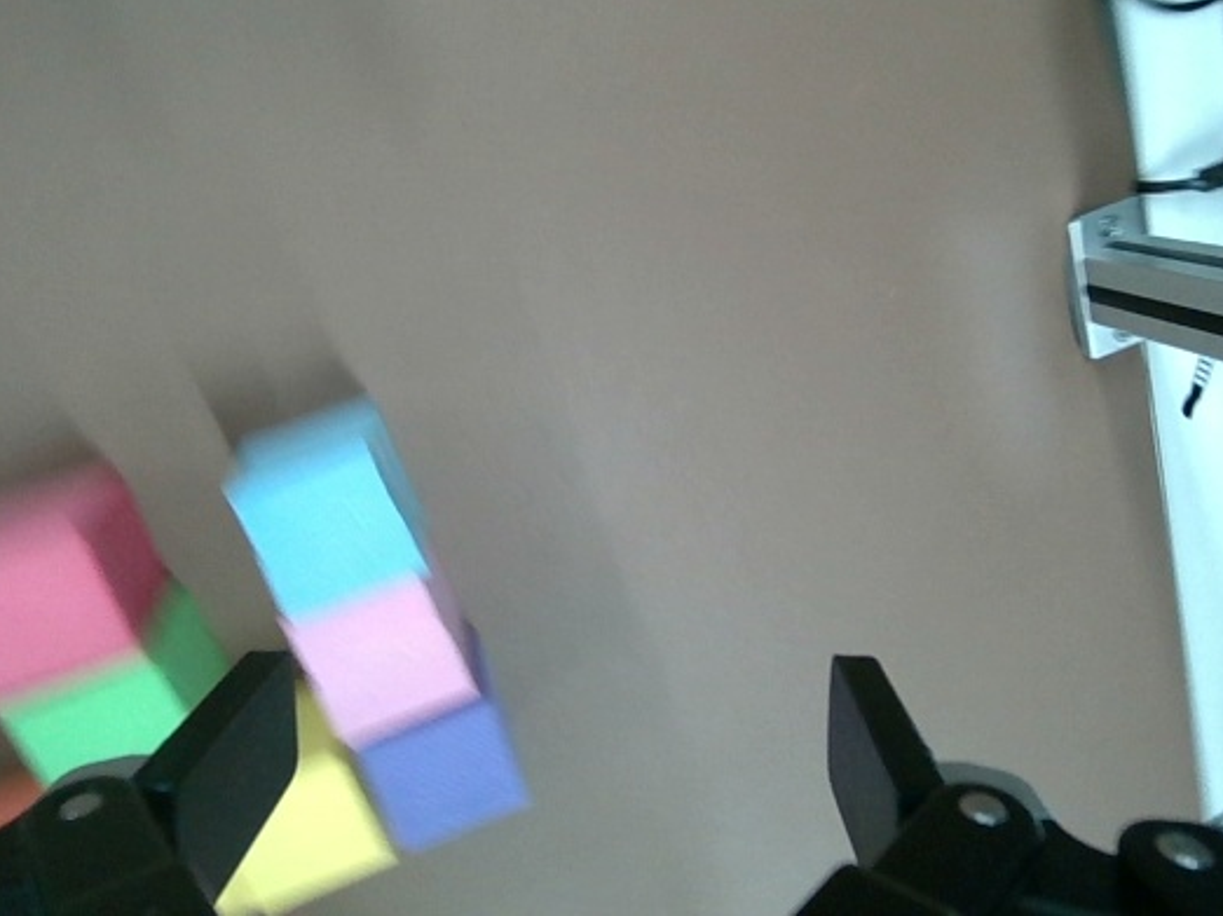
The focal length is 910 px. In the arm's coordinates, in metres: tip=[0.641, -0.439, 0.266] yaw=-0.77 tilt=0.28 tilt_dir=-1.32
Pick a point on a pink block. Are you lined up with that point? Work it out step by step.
Pink block: at (41, 586)
Spot straight below the gripper: (456, 371)
Offset right in the picture: about -0.164 m
Offset up in the picture: about -0.059 m
Picture right, in the arm's axes = (cos(yaw), sin(yaw)) = (cos(-0.77), sin(-0.77)) = (0.718, -0.696)
Picture up, in the arm's axes = (-sin(yaw), cos(yaw)) = (0.696, 0.718)
Move = offset right * picture right + offset up * picture up = -0.164 * (0.718, -0.696) + (-0.059) * (0.696, 0.718) = (-0.159, 0.072) m
Target = tip + move = (0.641, -0.439) + (-0.159, 0.072) = (0.482, -0.367) m
Length of the move = sqrt((-0.159)^2 + 0.072^2) = 0.175 m
Lined up (within 0.02 m)? 0.175 >= 0.02, so no
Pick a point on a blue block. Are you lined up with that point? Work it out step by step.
Blue block: at (322, 495)
Spot straight below the gripper: (456, 371)
Offset right in the picture: about -0.058 m
Offset up in the picture: about -0.030 m
Picture right, in the arm's axes = (cos(yaw), sin(yaw)) = (cos(-0.77), sin(-0.77)) = (0.718, -0.696)
Picture up, in the arm's axes = (-sin(yaw), cos(yaw)) = (0.696, 0.718)
Move = offset right * picture right + offset up * picture up = -0.058 * (0.718, -0.696) + (-0.030) * (0.696, 0.718) = (-0.063, 0.019) m
Target = tip + move = (0.641, -0.439) + (-0.063, 0.019) = (0.578, -0.420) m
Length of the move = sqrt((-0.063)^2 + 0.019^2) = 0.066 m
Lined up (within 0.02 m)? 0.066 >= 0.02, so no
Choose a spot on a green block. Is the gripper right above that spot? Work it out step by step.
Green block: at (125, 706)
Spot straight below the gripper: (456, 371)
Offset right in the picture: about -0.142 m
Offset up in the picture: about -0.114 m
Picture right, in the arm's axes = (cos(yaw), sin(yaw)) = (cos(-0.77), sin(-0.77)) = (0.718, -0.696)
Picture up, in the arm's axes = (-sin(yaw), cos(yaw)) = (0.696, 0.718)
Move = offset right * picture right + offset up * picture up = -0.142 * (0.718, -0.696) + (-0.114) * (0.696, 0.718) = (-0.181, 0.017) m
Target = tip + move = (0.641, -0.439) + (-0.181, 0.017) = (0.460, -0.422) m
Length of the move = sqrt((-0.181)^2 + 0.017^2) = 0.182 m
Lined up (within 0.02 m)? 0.182 >= 0.02, so no
